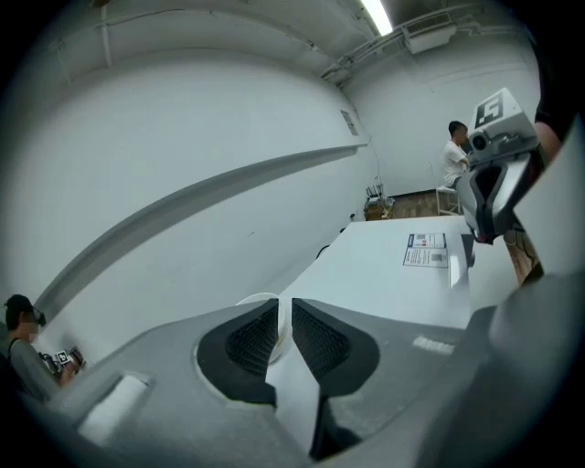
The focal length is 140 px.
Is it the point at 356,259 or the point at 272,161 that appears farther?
the point at 272,161

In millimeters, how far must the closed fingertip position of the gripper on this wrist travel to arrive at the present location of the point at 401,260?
176

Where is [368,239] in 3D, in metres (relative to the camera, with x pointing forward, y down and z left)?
(0.274, 0.013, -0.169)

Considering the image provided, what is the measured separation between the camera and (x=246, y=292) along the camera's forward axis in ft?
3.454

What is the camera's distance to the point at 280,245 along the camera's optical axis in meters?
1.263

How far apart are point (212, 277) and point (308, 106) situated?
221.0cm

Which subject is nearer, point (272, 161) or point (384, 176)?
point (272, 161)

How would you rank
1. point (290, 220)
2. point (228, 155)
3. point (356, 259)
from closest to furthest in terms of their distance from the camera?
point (356, 259) < point (228, 155) < point (290, 220)

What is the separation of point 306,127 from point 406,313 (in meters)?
1.842

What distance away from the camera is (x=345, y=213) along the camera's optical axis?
193.9 centimetres

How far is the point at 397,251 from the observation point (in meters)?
0.199

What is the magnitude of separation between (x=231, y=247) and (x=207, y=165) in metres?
0.612

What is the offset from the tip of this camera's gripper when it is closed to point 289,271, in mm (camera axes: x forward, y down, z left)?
(1205, 319, 20)

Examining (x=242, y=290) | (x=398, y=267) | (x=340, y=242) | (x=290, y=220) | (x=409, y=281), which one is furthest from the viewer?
(x=290, y=220)

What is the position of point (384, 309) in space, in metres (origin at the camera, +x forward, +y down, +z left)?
(0.130, 0.089, -0.109)

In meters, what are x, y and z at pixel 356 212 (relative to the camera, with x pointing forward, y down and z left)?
(2.168, -0.342, -1.111)

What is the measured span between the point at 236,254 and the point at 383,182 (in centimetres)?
344.9

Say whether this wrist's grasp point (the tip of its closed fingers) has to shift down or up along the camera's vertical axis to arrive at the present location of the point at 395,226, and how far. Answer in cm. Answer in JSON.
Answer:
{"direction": "up", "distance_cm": 6.8}

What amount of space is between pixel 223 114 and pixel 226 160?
430 millimetres

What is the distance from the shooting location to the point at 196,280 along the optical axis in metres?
0.839

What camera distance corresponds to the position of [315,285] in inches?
8.87

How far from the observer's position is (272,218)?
1225mm

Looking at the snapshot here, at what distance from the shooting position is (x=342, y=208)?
74.68 inches

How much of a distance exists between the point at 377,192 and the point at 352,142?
108.7 cm

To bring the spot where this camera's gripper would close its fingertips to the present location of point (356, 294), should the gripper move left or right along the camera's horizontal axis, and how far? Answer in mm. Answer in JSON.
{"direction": "right", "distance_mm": 83}

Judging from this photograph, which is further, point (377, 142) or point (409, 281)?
point (377, 142)

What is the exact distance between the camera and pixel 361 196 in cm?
230.6
